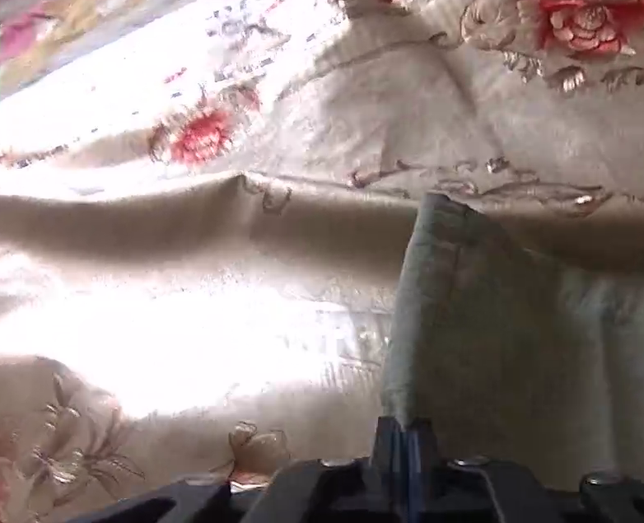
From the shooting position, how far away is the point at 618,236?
8.41 inches

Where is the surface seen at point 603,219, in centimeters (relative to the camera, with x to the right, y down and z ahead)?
(10.7, -1.7, 21.8)

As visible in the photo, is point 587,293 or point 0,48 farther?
point 0,48

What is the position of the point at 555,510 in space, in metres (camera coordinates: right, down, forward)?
(0.032, 0.035, 0.076)

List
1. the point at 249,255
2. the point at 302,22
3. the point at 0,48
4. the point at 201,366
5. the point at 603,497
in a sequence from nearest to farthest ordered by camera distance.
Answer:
the point at 603,497 → the point at 201,366 → the point at 249,255 → the point at 302,22 → the point at 0,48

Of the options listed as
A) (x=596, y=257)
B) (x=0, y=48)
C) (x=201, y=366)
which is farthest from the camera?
(x=0, y=48)

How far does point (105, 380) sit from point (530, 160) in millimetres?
223

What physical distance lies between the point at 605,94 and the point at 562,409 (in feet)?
0.641

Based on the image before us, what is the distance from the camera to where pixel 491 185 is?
261mm

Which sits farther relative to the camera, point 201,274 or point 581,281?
point 201,274

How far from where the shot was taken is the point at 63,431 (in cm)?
26.3

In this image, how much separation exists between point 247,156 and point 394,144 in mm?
89

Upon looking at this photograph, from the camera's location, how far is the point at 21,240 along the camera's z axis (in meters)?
0.391

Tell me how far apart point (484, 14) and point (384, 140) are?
0.142m

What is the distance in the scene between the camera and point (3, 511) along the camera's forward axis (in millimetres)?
244

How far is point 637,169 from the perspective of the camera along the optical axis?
0.238 m

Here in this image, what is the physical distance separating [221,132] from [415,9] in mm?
166

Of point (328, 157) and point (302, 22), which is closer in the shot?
point (328, 157)

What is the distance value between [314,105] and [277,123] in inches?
0.98

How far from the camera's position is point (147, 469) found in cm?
23.2

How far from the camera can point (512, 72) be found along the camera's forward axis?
333mm

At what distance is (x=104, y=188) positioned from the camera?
384 millimetres

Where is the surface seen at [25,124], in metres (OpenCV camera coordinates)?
(-0.294, -0.135, 0.545)
